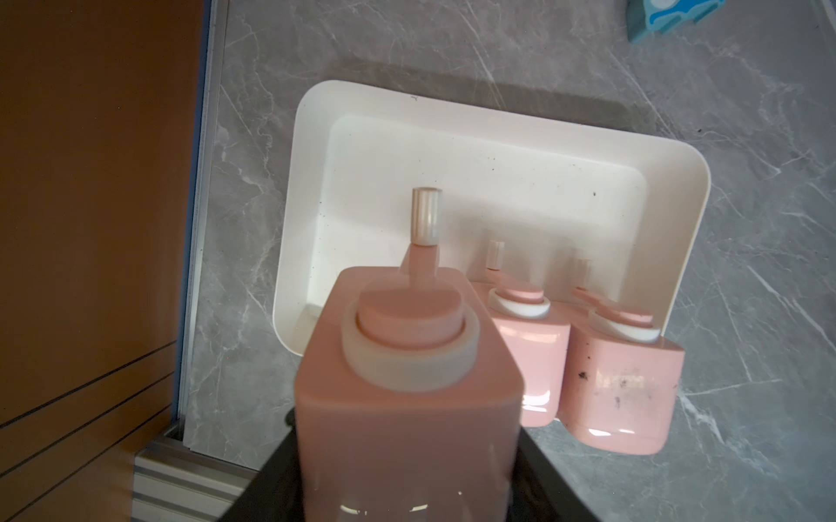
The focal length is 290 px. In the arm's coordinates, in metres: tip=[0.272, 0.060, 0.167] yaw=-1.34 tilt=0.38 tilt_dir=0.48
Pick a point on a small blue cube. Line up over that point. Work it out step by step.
Small blue cube: pixel (645, 17)
Spot straight below the gripper: (409, 422)
Offset right in the image ≈ 0.145 m
Offset up in the image ≈ 0.186 m
Image right, in the arm's axes = (cos(yaw), sin(yaw)) = (cos(-1.34), sin(-1.34)) = (0.229, -0.973)
Image up, in the arm's axes = (-sin(yaw), cos(yaw)) = (0.973, 0.229)
Move = offset right * image right + offset up * image up = 0.145 * (0.229, -0.973) + 0.186 * (0.973, 0.229) = (0.214, -0.098) m
New position = tip + move = (0.272, 0.060) + (0.214, -0.098) = (0.486, -0.038) m
Distance to move = sqrt(0.214^2 + (-0.098)^2) = 0.235 m
Lined up before the move (within 0.02 m)? 0.235 >= 0.02, so no
